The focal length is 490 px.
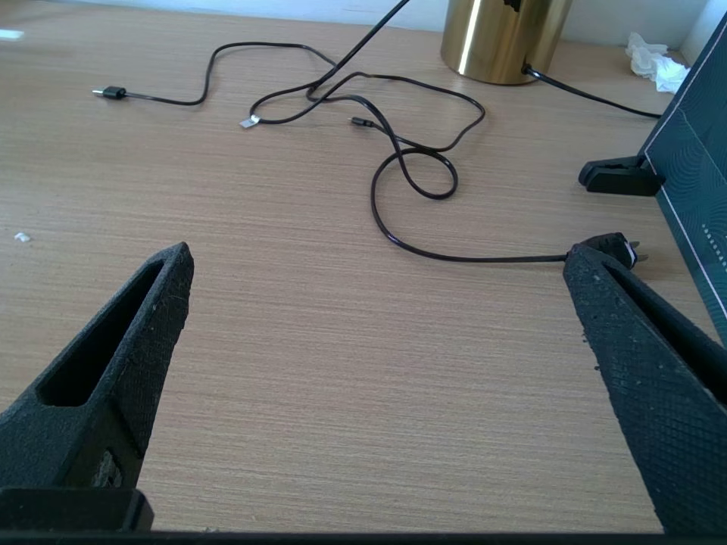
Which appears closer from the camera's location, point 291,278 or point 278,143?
point 291,278

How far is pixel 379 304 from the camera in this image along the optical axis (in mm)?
331

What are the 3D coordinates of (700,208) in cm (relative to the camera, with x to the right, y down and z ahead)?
(25.0, -4.7, 36.8)

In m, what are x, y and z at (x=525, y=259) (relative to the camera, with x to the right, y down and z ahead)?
(0.118, -0.010, 0.362)

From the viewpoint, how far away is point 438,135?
1.492 feet

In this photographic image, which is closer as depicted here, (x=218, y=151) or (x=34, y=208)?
(x=34, y=208)

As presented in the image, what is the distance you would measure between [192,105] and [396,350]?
31.7 cm

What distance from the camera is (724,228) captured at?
34.1 centimetres

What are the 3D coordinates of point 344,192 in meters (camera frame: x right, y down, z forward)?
(-0.016, -0.065, 0.397)

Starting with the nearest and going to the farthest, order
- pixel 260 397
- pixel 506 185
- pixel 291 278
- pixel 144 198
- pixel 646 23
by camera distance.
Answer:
1. pixel 260 397
2. pixel 291 278
3. pixel 144 198
4. pixel 506 185
5. pixel 646 23

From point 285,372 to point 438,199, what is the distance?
7.62 inches

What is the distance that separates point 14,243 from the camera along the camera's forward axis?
0.34 m

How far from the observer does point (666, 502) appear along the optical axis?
8.4 cm

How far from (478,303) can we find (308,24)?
423 millimetres

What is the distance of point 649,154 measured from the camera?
1.445 ft

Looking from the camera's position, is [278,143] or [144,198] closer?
[144,198]

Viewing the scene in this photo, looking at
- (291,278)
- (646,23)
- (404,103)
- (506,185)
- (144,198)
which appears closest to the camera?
(291,278)

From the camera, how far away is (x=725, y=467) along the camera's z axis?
7.3 cm

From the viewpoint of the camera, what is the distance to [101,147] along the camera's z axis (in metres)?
0.41

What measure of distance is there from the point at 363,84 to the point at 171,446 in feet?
1.28

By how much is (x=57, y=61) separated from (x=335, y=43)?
0.30 metres

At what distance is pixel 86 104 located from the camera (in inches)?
17.71

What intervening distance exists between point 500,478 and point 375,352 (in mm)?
100
